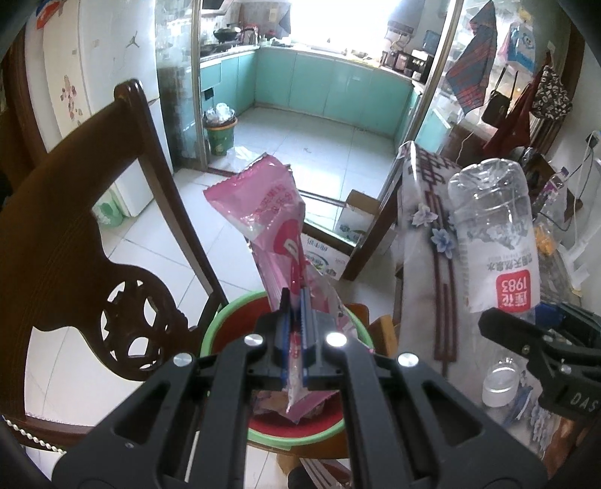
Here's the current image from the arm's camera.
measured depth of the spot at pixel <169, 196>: 292 millimeters
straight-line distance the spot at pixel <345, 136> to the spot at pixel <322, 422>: 2329 millimeters
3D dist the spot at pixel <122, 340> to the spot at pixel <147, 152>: 242 millimeters
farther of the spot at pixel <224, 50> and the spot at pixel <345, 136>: the spot at pixel <345, 136>
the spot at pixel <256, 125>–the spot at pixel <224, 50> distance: 846 millimeters
